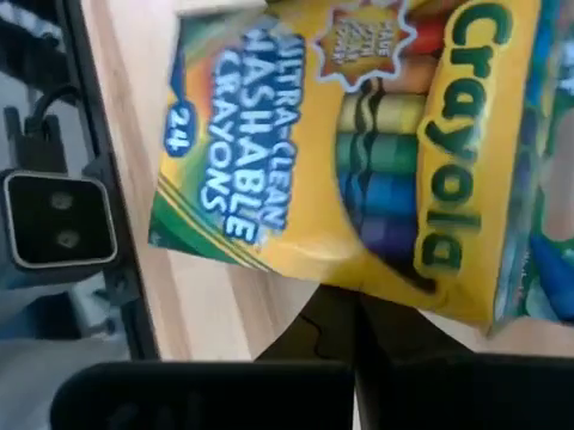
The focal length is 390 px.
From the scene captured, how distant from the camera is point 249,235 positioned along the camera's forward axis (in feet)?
0.329

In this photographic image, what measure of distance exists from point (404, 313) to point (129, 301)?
0.508ft

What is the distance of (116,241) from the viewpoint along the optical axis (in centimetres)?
19.3

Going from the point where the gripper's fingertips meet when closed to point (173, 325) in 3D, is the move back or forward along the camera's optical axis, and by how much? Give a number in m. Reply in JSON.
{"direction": "forward", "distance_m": 0.068}

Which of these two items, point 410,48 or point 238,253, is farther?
point 238,253

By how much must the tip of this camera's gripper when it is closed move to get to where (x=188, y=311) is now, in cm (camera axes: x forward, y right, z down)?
(6.4, -5.9, 2.3)

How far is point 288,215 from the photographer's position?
0.311 feet

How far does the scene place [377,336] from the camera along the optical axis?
67 mm

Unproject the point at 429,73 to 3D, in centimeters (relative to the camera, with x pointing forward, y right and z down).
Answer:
(7.9, 3.0, -2.9)

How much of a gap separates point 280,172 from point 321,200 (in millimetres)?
13

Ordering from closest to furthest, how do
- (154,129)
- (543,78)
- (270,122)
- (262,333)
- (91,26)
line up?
1. (543,78)
2. (270,122)
3. (262,333)
4. (154,129)
5. (91,26)

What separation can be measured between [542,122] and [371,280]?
1.86 inches

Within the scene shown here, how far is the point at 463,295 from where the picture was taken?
77mm

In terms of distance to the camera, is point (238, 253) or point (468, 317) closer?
point (468, 317)

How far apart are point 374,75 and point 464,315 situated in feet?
0.179

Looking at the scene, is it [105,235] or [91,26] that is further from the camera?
[91,26]

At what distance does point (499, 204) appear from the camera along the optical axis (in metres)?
0.074

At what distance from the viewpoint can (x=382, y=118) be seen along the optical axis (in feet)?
0.275

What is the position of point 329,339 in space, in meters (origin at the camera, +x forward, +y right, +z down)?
(0.064, 0.007, 0.021)

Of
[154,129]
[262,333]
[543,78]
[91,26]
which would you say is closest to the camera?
[543,78]

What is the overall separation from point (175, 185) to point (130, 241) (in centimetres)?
9.5

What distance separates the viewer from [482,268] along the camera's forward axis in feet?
0.248

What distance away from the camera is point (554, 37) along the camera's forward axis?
0.072m

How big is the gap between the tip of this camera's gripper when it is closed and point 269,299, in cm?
5.0

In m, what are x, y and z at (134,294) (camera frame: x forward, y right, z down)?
(0.190, -0.073, 0.038)

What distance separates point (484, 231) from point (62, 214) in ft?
0.588

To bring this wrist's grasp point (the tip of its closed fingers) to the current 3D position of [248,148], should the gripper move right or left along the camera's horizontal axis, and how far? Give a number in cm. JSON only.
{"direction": "left", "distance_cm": 2.5}
